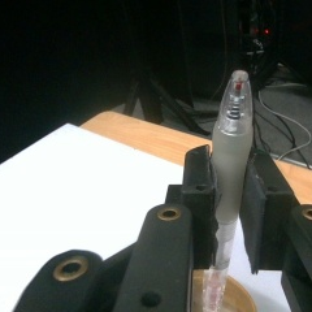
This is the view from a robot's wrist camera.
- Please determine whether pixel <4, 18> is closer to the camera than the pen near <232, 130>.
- no
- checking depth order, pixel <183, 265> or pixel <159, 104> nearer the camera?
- pixel <183, 265>
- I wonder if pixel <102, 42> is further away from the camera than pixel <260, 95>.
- no
